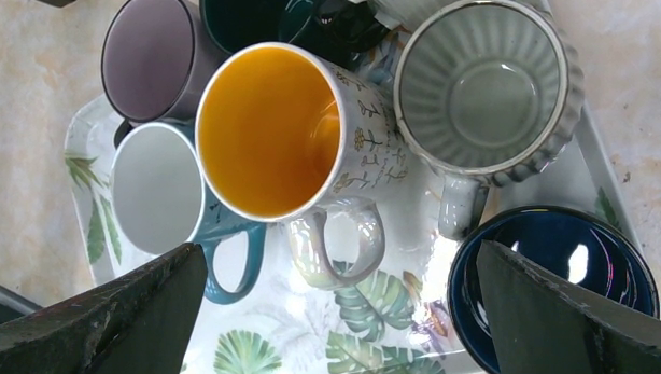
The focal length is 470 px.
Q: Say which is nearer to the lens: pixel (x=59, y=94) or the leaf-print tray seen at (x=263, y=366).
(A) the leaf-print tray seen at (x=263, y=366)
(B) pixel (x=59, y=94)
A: (A)
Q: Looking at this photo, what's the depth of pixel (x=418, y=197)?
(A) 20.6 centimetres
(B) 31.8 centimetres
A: (B)
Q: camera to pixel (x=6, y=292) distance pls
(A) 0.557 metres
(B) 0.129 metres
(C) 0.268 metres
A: (A)
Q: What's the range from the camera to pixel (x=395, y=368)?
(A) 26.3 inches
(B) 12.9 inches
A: (B)
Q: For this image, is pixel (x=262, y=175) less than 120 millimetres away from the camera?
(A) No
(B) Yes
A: (A)
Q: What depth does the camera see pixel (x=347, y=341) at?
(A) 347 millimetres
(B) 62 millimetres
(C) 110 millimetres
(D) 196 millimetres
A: (A)
